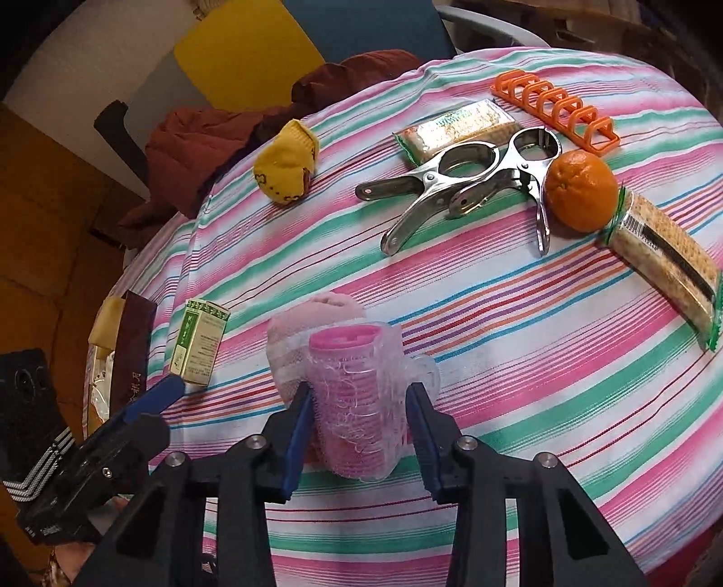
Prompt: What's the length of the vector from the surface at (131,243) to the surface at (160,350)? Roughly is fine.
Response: About 0.37 metres

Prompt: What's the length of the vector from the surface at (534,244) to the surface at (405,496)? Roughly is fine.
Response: About 0.16 metres

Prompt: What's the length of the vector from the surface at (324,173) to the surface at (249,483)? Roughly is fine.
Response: About 0.26 metres

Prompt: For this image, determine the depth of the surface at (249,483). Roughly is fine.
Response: About 0.06 metres

